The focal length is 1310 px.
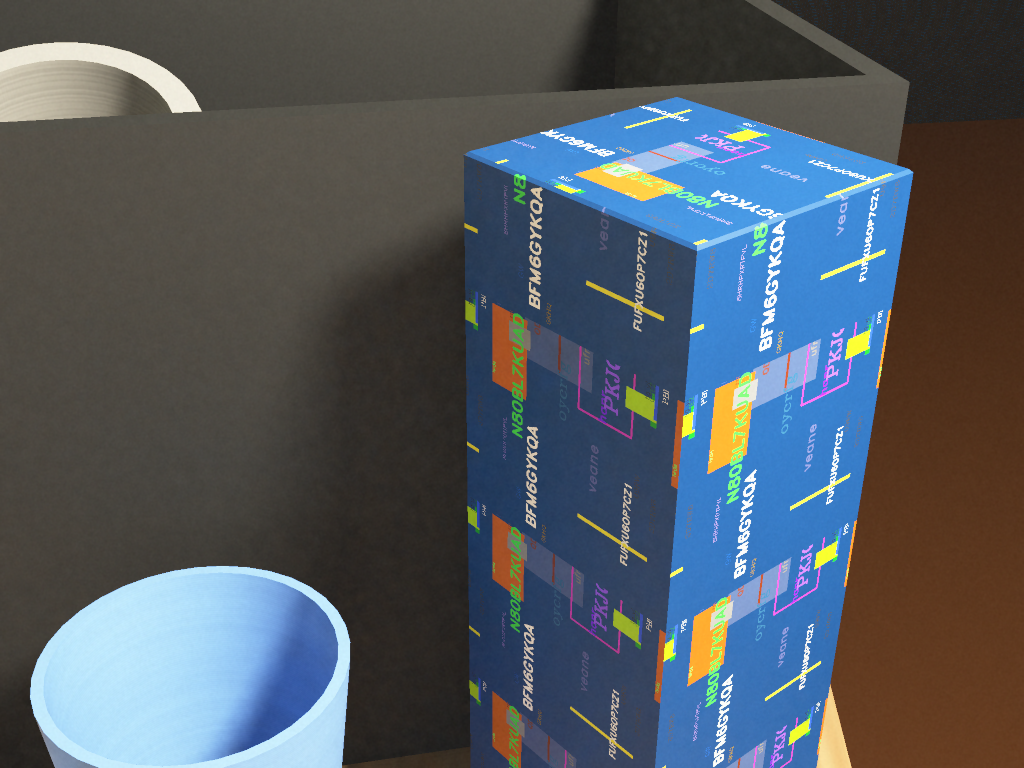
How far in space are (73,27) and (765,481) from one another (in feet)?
1.256

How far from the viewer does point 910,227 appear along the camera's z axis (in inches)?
132.31

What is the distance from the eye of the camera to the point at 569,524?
1.021 feet

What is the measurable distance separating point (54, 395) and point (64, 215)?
0.168 ft

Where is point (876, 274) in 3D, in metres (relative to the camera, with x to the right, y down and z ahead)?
(0.083, -0.025, 0.296)

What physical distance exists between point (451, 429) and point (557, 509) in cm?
7.3

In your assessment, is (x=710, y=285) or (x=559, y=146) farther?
(x=559, y=146)

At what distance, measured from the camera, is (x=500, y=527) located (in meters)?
0.336

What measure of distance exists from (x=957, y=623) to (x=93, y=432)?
1.829 m

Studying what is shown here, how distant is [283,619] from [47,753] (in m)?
0.108

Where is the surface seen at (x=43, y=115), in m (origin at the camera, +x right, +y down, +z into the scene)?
(-0.171, -0.098, 0.476)

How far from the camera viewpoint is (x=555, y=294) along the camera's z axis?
11.34 inches

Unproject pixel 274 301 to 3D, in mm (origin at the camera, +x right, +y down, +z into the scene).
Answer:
(-63, -22, 348)

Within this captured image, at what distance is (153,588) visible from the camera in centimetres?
35.1

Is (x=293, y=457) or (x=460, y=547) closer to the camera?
(x=293, y=457)

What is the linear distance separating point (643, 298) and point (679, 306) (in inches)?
0.40

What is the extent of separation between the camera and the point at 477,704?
14.75 inches

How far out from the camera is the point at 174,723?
36.8 centimetres

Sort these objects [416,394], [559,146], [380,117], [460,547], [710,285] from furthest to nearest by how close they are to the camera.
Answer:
1. [460,547]
2. [416,394]
3. [380,117]
4. [559,146]
5. [710,285]

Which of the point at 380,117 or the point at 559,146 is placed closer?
the point at 559,146

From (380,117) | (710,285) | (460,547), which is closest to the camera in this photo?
(710,285)

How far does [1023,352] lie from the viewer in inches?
108.33

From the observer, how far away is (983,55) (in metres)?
4.053
